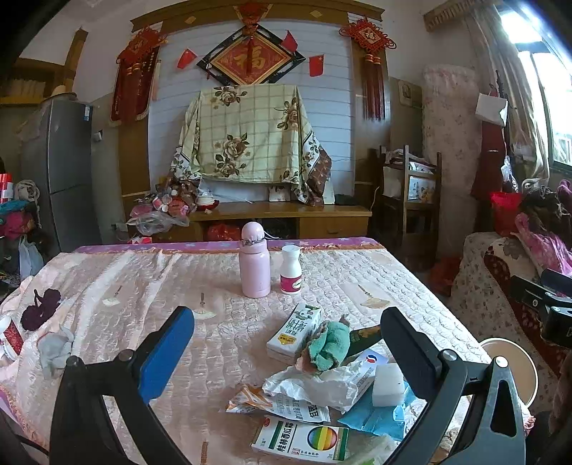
> Which is nearer to the camera, would you say: the surface at <271, 253> or the blue plastic bag @ <375, 417>?
The nearer one is the blue plastic bag @ <375, 417>.
> How far into the scene is the milk carton @ <293, 333>, counting from the camera? A rough figure will do.
Roughly 0.3 metres from the viewpoint.
> The flat white-and-blue box @ <370, 361> is how far from the camera? A rough figure will do.
It's 0.3 metres away.
> what depth is the surface at <434, 97> at
A rough figure will do.
Its depth is about 1.2 metres.
> What depth would a depth sensor at the camera report for the surface at <291, 160>? A rough figure will do.
It's 1.5 metres away.
> Checking: how far is the blue plastic bag @ <375, 417> from the flat white-and-blue box @ <370, 361>? A rough figure will do.
Roughly 0.1 metres in a straight line.
> Tell me the distance from the viewpoint to the surface at <376, 204>. A rough figure will do.
1.7 metres from the camera.
> I'd like the distance from the camera to the surface at <450, 170>. A rough figure will do.
1.3 metres.
